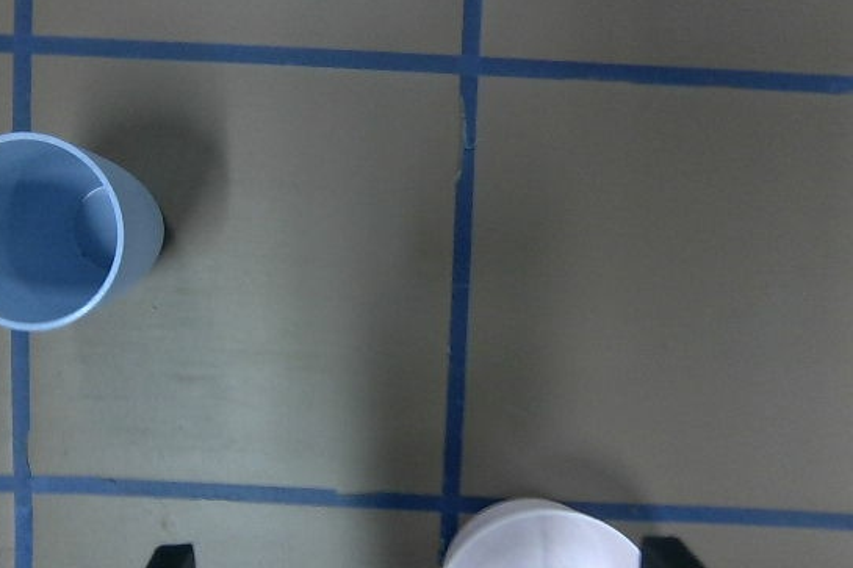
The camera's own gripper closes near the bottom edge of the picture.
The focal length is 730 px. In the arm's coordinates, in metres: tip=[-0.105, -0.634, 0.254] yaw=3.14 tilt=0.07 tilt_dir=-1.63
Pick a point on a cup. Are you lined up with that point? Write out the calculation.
Cup: at (44, 230)
Spot straight below the gripper: (380, 379)
Gap right in the image ≈ -0.172 m
Gap up in the image ≈ 0.085 m
Image right, in the arm's axes = (cos(yaw), sin(yaw)) = (cos(3.14), sin(3.14)) = (-1.000, 0.002)
Image up, in the arm's axes = (-sin(yaw), cos(yaw)) = (-0.002, -1.000)
Move = gap right · image right + gap up · image up = -0.172 · (-1.000, 0.002) + 0.085 · (-0.002, -1.000) = (0.172, -0.085) m
Target = tip + move = (-0.105, -0.634) + (0.172, -0.085) = (0.067, -0.719) m
Distance to move = √(0.172² + (-0.085)²) = 0.192 m
Lined up (within 0.02 m)? 0.192 ≥ 0.02, so no
